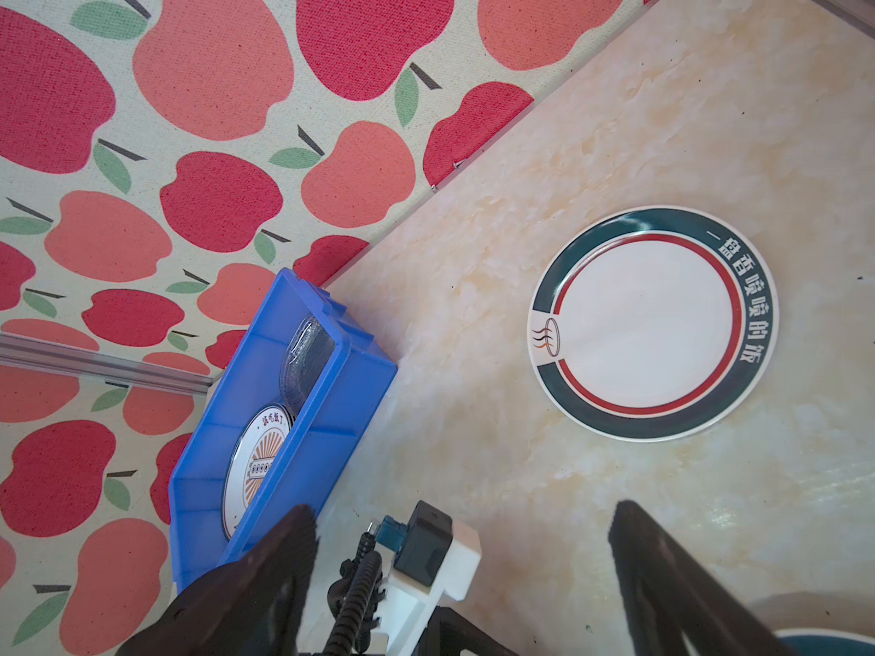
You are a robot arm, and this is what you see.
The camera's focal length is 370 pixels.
**Question:** If a marble started at the green-rimmed plate @ (651, 331) and rolled straight toward the left edge of the photo, would it cross the photo's centre line?
**Answer:** Yes.

**Question:** Should the camera swing right or left to carry the green-rimmed plate @ (651, 331) away from the centre of the view?
**Answer:** Left.

